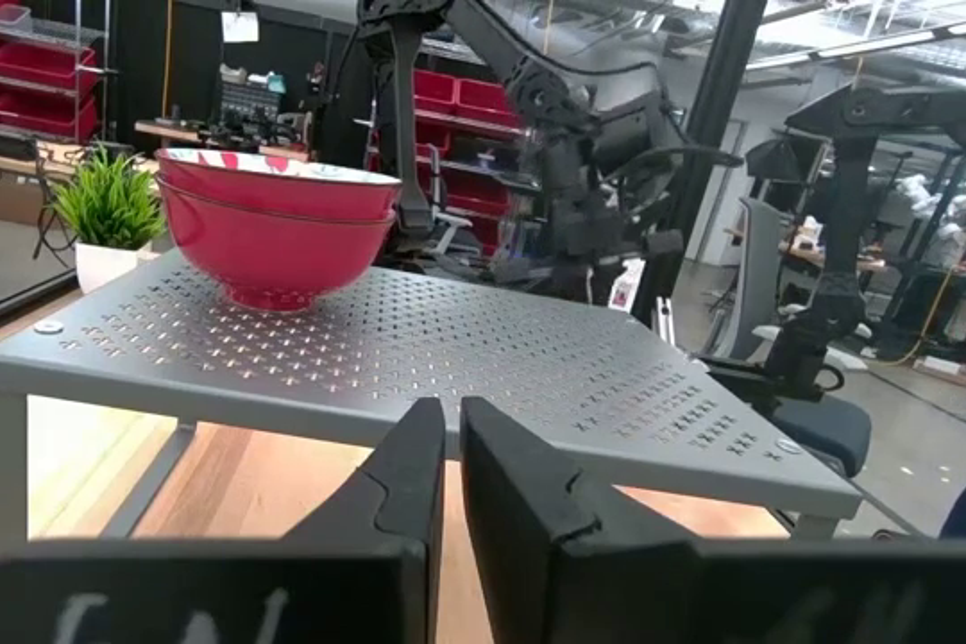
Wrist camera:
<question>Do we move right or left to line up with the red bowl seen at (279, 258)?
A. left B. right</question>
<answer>A. left</answer>
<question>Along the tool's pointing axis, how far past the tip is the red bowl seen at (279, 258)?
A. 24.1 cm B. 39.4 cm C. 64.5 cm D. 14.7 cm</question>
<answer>D. 14.7 cm</answer>
